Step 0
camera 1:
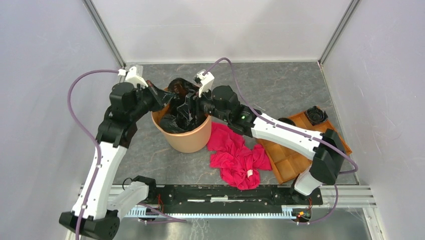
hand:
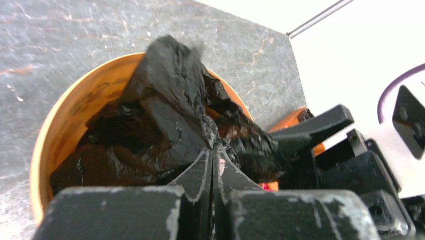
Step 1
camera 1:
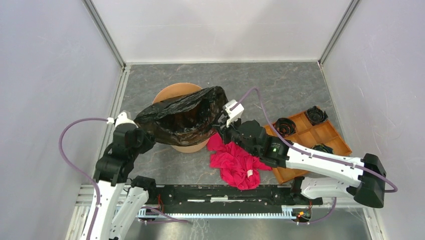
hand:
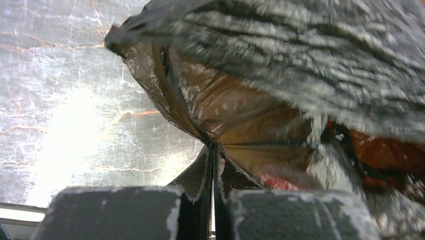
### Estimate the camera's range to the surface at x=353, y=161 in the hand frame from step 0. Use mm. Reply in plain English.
169 mm, roughly.

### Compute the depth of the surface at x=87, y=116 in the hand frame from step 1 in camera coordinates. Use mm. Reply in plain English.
Maybe 275 mm.

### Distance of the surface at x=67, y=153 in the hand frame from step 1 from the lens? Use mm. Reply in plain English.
Its depth is about 267 mm.

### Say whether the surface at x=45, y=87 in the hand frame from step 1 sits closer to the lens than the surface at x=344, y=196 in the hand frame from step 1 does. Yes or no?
no

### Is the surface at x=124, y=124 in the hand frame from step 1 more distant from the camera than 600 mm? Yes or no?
no

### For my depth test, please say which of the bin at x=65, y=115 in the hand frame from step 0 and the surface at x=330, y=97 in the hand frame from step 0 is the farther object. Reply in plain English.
The farther one is the surface at x=330, y=97 in the hand frame from step 0.

